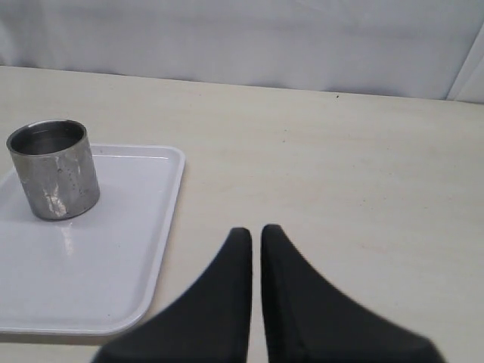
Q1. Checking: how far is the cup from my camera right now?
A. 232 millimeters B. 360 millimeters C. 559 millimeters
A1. B

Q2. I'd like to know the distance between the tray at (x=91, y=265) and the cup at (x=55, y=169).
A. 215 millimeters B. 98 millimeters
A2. B

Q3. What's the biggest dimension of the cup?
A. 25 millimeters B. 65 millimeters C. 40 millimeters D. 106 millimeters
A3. D

